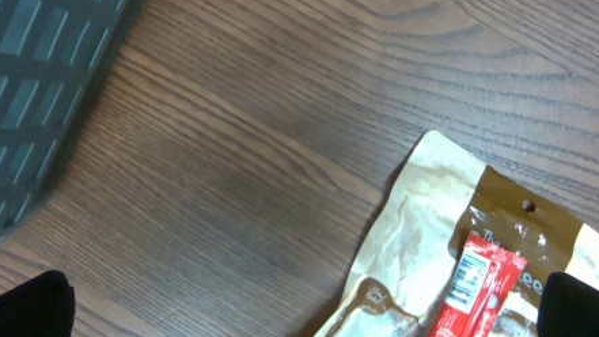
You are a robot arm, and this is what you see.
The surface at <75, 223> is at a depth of 31.0 cm.
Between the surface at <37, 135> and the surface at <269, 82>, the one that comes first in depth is the surface at <37, 135>.
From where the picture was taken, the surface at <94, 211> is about 30.8 cm away.
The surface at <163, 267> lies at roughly 30.7 cm from the camera.
